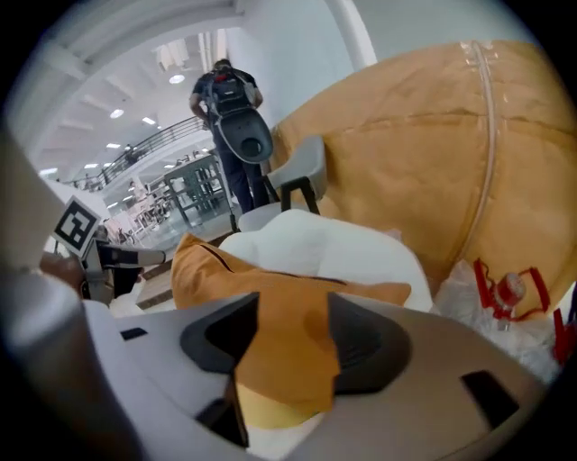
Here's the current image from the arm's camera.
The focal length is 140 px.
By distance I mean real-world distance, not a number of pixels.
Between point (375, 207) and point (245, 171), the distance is 1.135 metres.
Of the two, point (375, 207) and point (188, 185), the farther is point (188, 185).
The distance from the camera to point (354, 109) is 0.402 metres.
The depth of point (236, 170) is 1.165 metres.
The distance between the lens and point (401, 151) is 0.336 metres.
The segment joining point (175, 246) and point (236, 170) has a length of 1.211 metres.
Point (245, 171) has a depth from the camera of 1.211 metres.
